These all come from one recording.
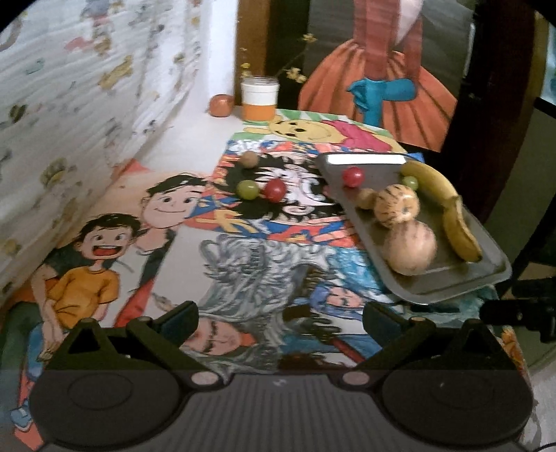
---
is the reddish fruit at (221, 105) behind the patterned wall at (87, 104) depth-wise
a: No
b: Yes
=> b: Yes
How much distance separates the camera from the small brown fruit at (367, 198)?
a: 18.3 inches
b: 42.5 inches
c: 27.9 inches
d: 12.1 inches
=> d: 12.1 inches
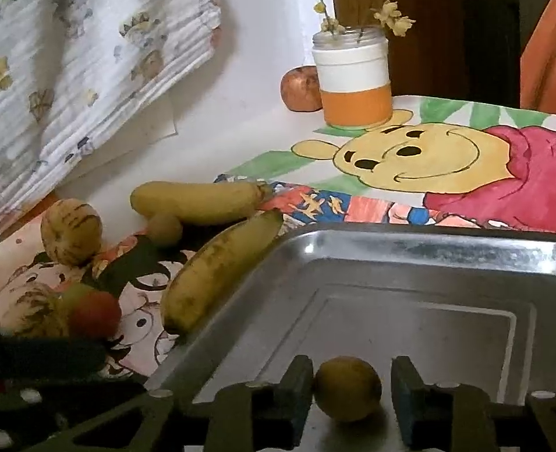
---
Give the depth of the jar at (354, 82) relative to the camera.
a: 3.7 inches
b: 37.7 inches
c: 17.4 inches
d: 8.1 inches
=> c: 17.4 inches
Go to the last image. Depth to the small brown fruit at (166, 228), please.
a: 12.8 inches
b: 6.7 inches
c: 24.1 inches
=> a: 12.8 inches
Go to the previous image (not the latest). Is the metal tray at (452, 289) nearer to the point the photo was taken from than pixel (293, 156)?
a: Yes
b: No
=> a: Yes
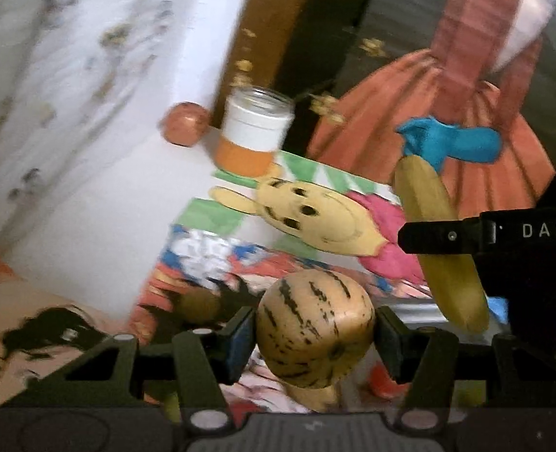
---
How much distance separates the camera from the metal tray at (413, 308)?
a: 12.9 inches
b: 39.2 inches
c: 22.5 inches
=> a: 12.9 inches
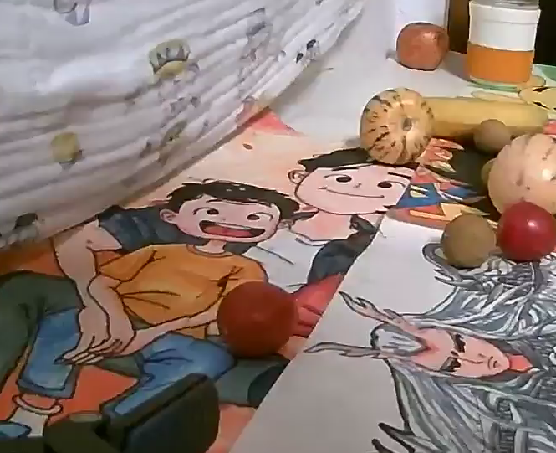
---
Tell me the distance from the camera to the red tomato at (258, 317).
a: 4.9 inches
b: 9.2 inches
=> b: 9.2 inches
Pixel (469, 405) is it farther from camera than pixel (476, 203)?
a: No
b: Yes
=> a: No
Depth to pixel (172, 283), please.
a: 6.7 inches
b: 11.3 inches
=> b: 11.3 inches
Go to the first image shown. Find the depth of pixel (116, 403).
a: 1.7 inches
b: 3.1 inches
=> a: 1.7 inches
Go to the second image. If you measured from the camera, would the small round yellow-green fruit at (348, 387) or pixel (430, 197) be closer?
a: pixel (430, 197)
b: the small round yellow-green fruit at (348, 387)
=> b: the small round yellow-green fruit at (348, 387)
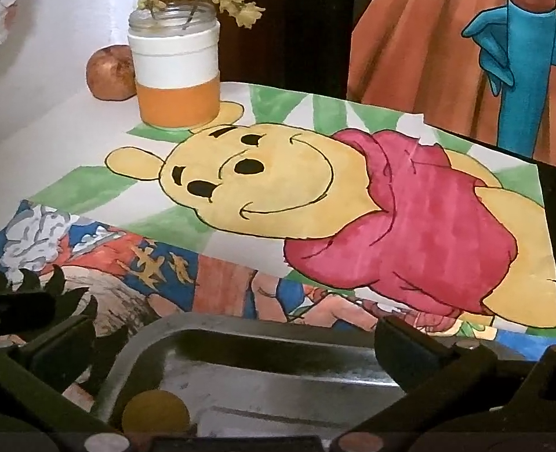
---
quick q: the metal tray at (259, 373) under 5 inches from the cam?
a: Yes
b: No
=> b: No
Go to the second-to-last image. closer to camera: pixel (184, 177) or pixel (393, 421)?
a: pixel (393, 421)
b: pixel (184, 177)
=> a: pixel (393, 421)
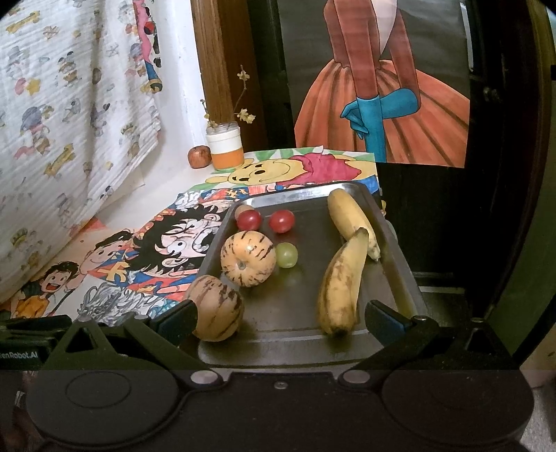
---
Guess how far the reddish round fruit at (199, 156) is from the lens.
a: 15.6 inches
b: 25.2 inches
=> b: 25.2 inches
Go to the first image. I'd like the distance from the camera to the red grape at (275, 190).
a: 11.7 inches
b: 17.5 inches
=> a: 11.7 inches
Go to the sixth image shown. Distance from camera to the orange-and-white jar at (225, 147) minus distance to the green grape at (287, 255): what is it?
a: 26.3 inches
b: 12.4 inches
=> b: 12.4 inches
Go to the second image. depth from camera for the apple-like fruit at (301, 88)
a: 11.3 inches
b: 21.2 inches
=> b: 21.2 inches
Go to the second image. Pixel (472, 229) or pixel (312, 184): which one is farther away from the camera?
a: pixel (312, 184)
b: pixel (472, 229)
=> a: pixel (312, 184)
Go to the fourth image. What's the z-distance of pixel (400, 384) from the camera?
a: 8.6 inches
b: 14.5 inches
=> a: 8.6 inches
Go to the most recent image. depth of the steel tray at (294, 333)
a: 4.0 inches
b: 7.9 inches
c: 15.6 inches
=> b: 7.9 inches
